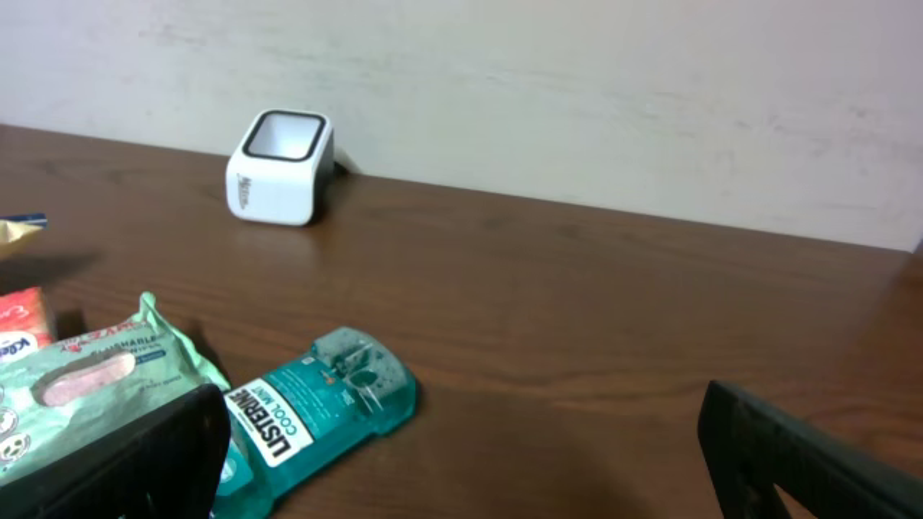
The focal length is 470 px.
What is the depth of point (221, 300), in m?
0.374
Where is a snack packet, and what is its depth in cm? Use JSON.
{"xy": [26, 336], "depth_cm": 27.4}
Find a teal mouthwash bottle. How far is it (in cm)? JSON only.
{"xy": [335, 398], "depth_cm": 26.3}
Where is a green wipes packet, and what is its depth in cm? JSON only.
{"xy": [91, 382], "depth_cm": 24.7}
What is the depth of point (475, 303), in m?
0.407
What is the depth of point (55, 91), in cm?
60.3
